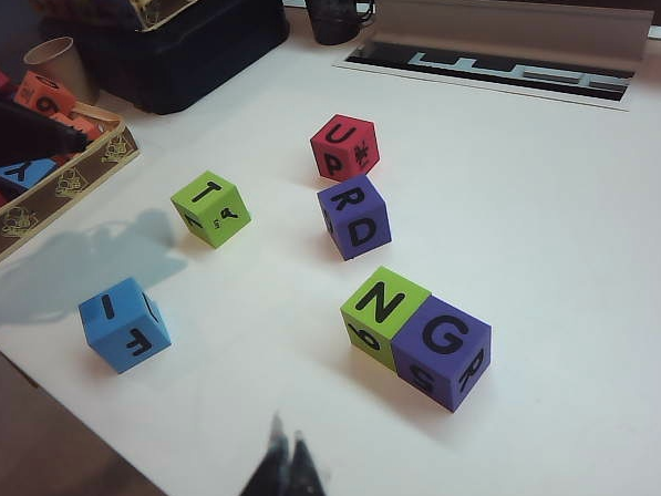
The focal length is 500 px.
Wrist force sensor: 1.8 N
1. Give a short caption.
Letter blocks on a white table
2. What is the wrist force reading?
The wrist force sensor reads 1.8 N.
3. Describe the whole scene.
Six colorful letter blocks sit on a white tabletop, with a green one and a purple one pushed together. A box of more blocks, a brown cup and a dark container are at the upper left. A dark gripper tip shows at the bottom edge, and there is a rectangular opening in the table's surface at the back.
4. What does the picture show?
It shows red, green, blue and purple letter blocks spread over a white table, seen from a robot's wrist or hand-held gripper.
5. Which is farther out, the spot at (257, 491) or the spot at (468, 235)?
the spot at (468, 235)
6. Say the depth of the point seen at (81, 177). [cm]
64.3 centimetres
7. What is the depth value of the paper cup seen at (60, 64), in cm?
75.4 centimetres
